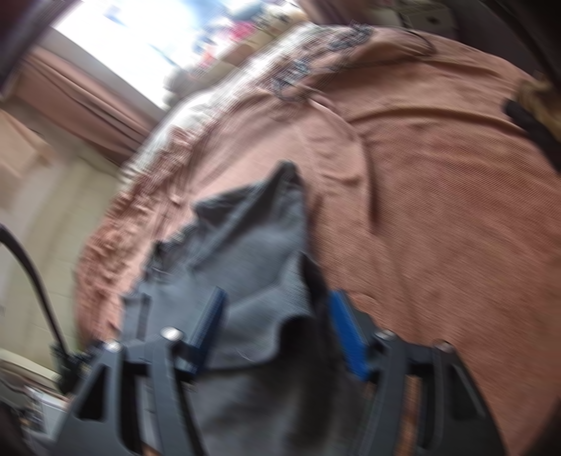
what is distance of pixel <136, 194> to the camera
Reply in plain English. Looks like 81.1 centimeters.
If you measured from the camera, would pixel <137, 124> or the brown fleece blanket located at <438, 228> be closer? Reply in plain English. The nearer one is the brown fleece blanket located at <438, 228>.
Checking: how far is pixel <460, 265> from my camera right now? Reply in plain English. The depth is 12.4 centimeters.
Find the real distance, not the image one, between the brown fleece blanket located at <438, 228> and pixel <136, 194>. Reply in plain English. Around 102.1 centimeters, point to point.
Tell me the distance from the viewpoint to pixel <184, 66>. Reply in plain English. Depth: 101.4 centimeters.
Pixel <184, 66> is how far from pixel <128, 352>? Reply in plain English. 157.6 centimeters or so.
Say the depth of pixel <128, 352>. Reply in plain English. I'd say 6.5 centimeters.
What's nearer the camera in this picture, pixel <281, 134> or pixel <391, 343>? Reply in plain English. Pixel <391, 343> is closer.
